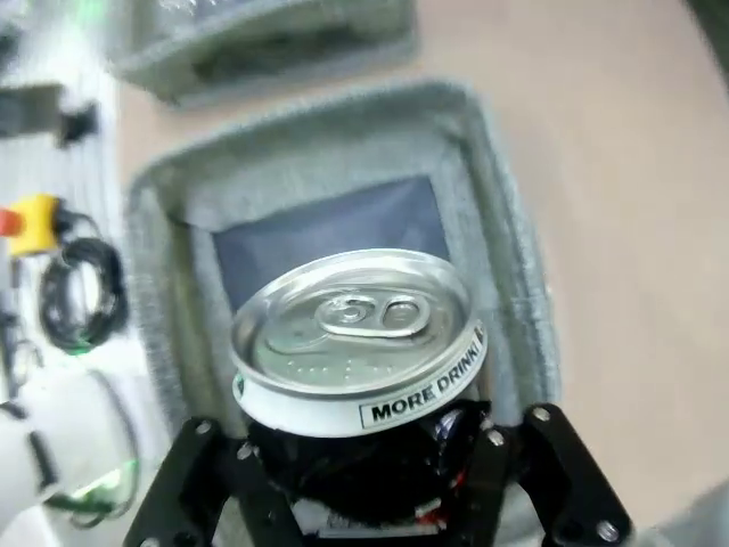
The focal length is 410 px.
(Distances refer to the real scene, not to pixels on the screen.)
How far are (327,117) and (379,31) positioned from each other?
0.287ft

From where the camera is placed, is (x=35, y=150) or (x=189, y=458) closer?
(x=189, y=458)

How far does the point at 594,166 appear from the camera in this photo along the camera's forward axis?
0.922ft

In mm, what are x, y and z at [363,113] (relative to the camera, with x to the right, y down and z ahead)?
(-1, -104, 240)

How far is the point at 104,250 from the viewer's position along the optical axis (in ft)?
1.461

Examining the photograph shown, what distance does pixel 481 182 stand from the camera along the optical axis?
25.1 cm

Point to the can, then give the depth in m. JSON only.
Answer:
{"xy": [352, 332], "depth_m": 0.119}

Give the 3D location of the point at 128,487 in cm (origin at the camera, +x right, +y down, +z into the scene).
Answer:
(-31.3, 26.9, 43.4)

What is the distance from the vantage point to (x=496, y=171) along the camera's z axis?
21.3cm

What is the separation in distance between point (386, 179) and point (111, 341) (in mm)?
390

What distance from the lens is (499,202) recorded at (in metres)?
0.224

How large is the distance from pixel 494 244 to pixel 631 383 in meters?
0.168

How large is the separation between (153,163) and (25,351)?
1.481ft

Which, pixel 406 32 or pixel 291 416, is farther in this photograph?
pixel 406 32

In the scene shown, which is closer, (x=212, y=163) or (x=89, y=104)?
(x=212, y=163)

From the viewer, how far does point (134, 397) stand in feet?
1.455

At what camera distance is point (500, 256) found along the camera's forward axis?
253mm

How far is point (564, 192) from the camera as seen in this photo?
0.928 feet
